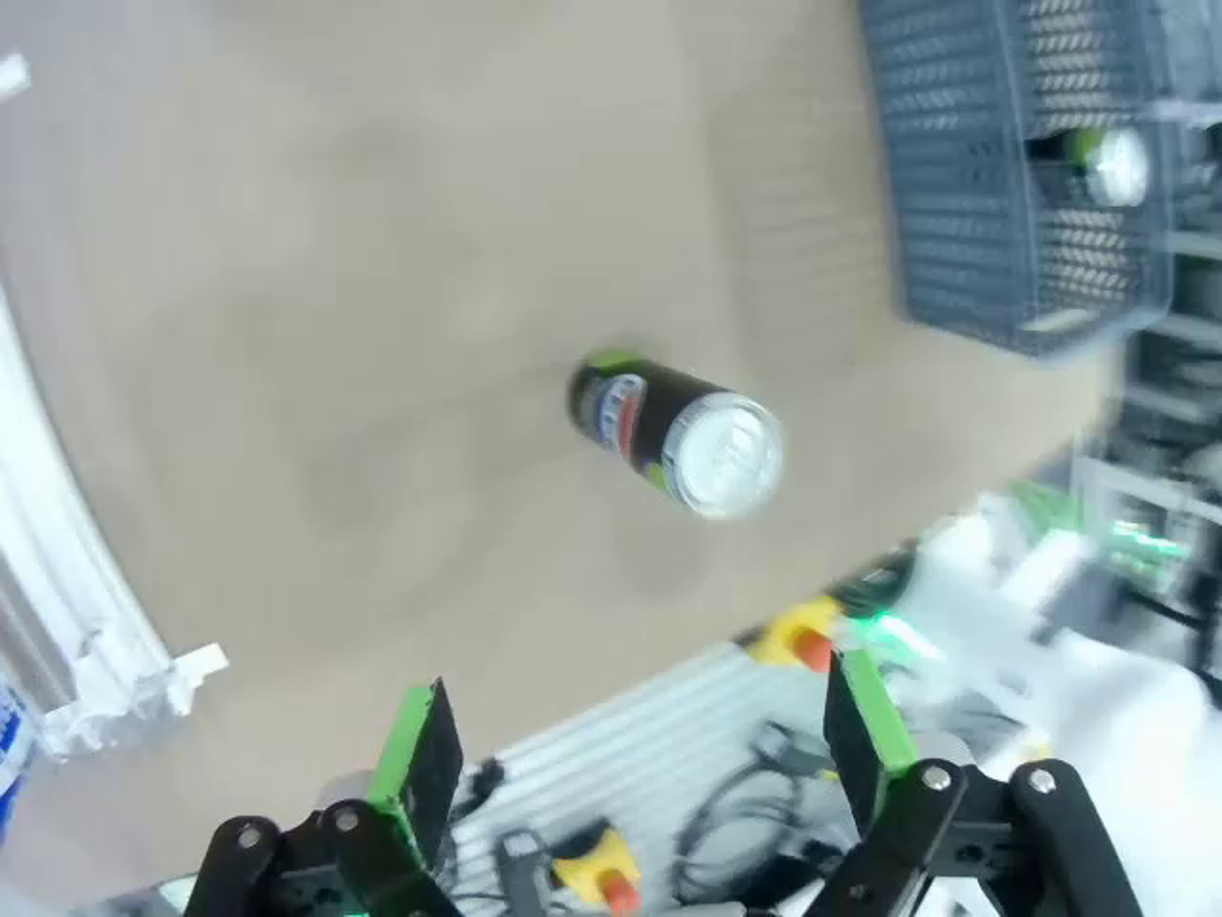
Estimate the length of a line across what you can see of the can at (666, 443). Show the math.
Real size ≈ 5.1 cm
Opposite edges: (646, 478), (704, 381)
Apparent size = √((704 - 646)² + (478 - 381)²) = 113 px
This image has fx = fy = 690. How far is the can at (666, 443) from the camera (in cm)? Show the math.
Distance = focal length · real size / apparent size = 690 · 5.1 / 113 = 31.1 cm
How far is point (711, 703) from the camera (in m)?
0.73
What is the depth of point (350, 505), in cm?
37.1
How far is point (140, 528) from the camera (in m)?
0.32
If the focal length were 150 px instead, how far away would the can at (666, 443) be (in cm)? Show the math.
Distance = focal length · real size / apparent size = 150 · 5.1 / 113 = 6.8 cm
